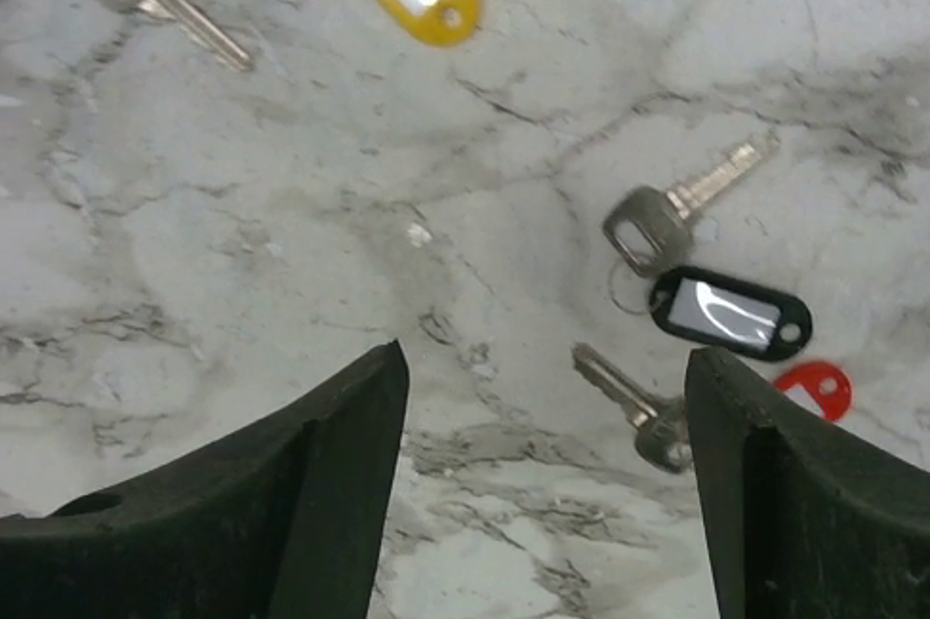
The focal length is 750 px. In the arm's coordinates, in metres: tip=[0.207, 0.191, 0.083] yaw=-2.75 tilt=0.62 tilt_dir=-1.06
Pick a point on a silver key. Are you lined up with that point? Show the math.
Silver key: pixel (648, 227)
Spot straight below the gripper: (571, 268)
Error right in the picture ≈ 0.022 m
Error up in the picture ≈ 0.012 m
Picture right, in the arm's axes = (cos(yaw), sin(yaw)) = (cos(-2.75), sin(-2.75)) = (-0.924, -0.382)
Picture up, in the arm's axes = (-sin(yaw), cos(yaw)) = (0.382, -0.924)
Move = error right × picture right + error up × picture up = 0.022 × (-0.924, -0.382) + 0.012 × (0.382, -0.924) = (-0.016, -0.019) m
Target = tip + move = (0.207, 0.191) + (-0.016, -0.019) = (0.191, 0.172) m
Distance to move = √((-0.016)² + (-0.019)²) = 0.025 m
Lined up (within 0.02 m)? 0.025 ≥ 0.02, so no
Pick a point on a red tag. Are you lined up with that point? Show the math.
Red tag: pixel (818, 385)
Spot straight below the gripper: (571, 268)
Error right in the picture ≈ 0.074 m
Error up in the picture ≈ -0.036 m
Picture right, in the arm's axes = (cos(yaw), sin(yaw)) = (cos(-2.75), sin(-2.75)) = (-0.924, -0.382)
Picture up, in the arm's axes = (-sin(yaw), cos(yaw)) = (0.382, -0.924)
Move = error right × picture right + error up × picture up = 0.074 × (-0.924, -0.382) + (-0.036) × (0.382, -0.924) = (-0.082, 0.005) m
Target = tip + move = (0.207, 0.191) + (-0.082, 0.005) = (0.125, 0.196) m
Distance to move = √((-0.082)² + 0.005²) = 0.082 m
Lined up (within 0.02 m)? 0.082 ≥ 0.02, so no
